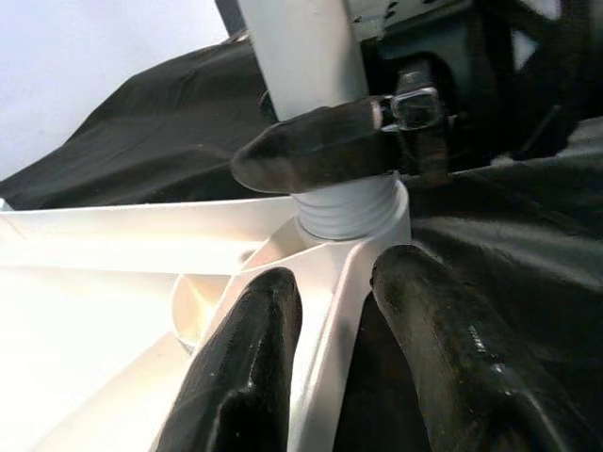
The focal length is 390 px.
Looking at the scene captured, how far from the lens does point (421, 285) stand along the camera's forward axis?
0.08 meters

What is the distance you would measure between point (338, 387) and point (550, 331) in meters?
0.08

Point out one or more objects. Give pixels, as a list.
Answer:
- corner socket (375,247)

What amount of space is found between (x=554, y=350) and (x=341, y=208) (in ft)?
0.30

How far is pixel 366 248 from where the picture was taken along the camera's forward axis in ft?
0.50

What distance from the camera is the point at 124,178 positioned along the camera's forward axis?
0.35m

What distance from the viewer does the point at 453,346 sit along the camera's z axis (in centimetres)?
6.2

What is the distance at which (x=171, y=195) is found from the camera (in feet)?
0.96

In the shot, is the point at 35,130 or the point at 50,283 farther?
the point at 35,130

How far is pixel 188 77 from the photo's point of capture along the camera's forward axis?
0.46m

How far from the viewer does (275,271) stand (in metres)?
0.10

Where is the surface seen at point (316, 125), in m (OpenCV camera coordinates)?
(0.003, -0.031, 0.118)

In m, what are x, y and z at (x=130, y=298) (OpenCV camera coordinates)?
(-0.097, 0.040, 0.212)

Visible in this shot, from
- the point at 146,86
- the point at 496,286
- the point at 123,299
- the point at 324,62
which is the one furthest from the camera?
the point at 146,86

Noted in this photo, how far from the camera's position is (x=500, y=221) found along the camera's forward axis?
18.1 cm

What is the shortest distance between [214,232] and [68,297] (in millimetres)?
102

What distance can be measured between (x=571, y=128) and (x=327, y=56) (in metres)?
0.07

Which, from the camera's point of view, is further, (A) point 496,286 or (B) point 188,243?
(B) point 188,243
